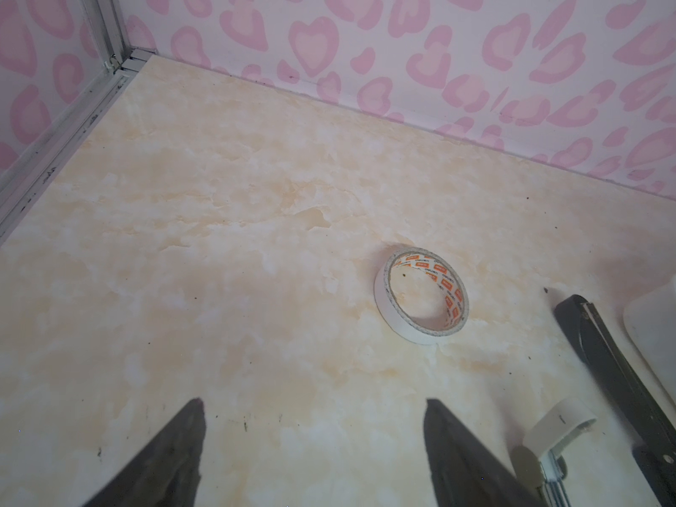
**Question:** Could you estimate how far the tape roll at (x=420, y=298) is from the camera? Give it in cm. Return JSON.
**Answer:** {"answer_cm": 31.4}

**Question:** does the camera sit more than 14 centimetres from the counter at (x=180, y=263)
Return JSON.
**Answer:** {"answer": true}

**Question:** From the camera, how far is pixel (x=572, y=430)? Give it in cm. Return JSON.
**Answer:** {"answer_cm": 22.1}

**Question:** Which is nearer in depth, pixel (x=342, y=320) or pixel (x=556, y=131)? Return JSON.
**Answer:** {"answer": "pixel (x=342, y=320)"}

